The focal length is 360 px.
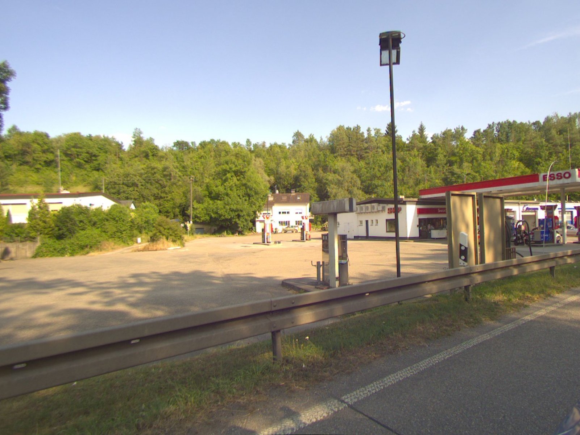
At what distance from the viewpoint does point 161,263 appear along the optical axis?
1940 centimetres

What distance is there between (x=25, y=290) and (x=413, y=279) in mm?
12636

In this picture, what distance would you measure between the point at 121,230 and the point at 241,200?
87.5ft

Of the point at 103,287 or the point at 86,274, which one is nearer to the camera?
the point at 103,287

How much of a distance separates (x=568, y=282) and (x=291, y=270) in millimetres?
9698

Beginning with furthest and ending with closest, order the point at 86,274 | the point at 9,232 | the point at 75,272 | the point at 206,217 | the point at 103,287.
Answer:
the point at 206,217, the point at 9,232, the point at 75,272, the point at 86,274, the point at 103,287

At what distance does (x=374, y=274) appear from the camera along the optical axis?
13.1 meters

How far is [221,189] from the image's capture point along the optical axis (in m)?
67.8

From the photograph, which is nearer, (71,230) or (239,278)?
(239,278)

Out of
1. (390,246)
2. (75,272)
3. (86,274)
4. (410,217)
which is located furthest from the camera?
(410,217)

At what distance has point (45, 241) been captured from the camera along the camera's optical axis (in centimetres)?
4044

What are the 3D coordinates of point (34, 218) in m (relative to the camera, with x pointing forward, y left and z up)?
(40.75, 27.74, -0.10)

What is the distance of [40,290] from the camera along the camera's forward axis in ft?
38.8

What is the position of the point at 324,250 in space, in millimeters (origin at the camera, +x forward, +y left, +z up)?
(10418, -1002, -927)

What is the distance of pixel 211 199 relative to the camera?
70.6 metres

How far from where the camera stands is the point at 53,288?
12.3 metres

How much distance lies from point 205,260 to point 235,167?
50270 millimetres

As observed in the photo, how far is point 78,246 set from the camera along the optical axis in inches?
1561

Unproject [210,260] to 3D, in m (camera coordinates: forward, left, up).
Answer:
(20.44, 4.43, -2.32)

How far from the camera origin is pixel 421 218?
37.8 m

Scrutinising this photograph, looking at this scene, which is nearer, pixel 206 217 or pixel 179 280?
pixel 179 280

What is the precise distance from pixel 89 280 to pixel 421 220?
36.8 m

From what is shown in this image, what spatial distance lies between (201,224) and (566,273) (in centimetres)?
7240
